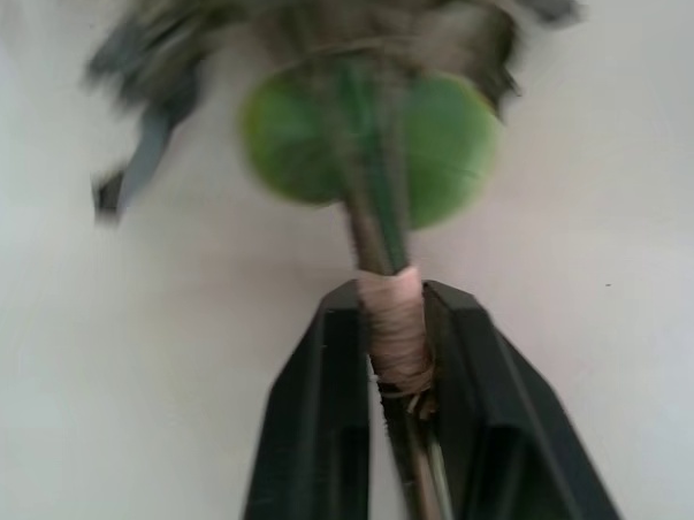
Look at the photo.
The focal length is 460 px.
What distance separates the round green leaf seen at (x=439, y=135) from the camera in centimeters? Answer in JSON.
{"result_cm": 8.4}
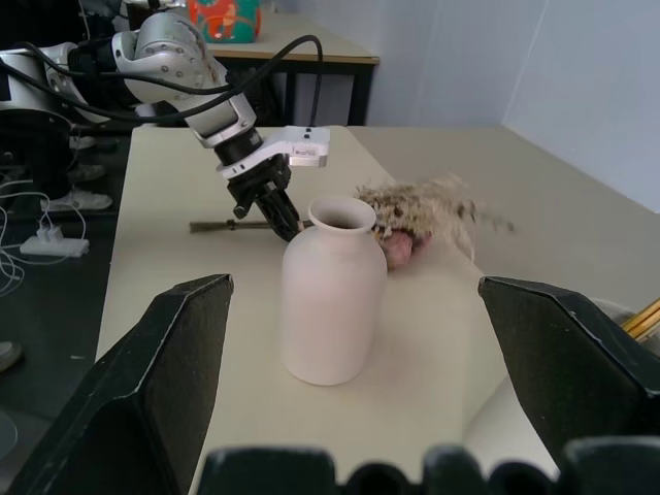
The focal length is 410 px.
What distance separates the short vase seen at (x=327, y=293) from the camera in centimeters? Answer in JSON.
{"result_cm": 27.5}
